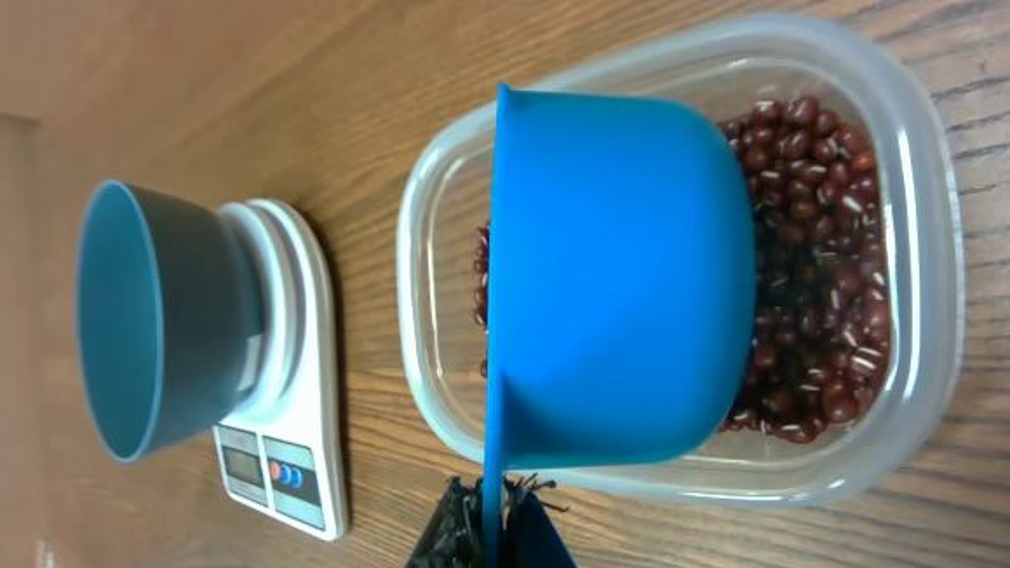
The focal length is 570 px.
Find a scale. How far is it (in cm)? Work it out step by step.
Location: (279, 432)
Opposite edges: (262, 198), (282, 522)
Size in the image = √((282 − 262)² + (522 − 198)²) = 325 px
Real size ≈ 22.1 cm
Depth = focal length × real size / size in the image = 570 × 22.1 / 325 = 38.8 cm
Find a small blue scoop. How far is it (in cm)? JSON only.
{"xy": [620, 297], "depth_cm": 9.6}
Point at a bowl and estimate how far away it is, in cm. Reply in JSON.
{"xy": [728, 63], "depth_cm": 13.6}
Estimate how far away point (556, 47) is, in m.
0.251
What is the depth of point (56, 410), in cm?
86.1
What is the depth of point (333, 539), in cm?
35.5
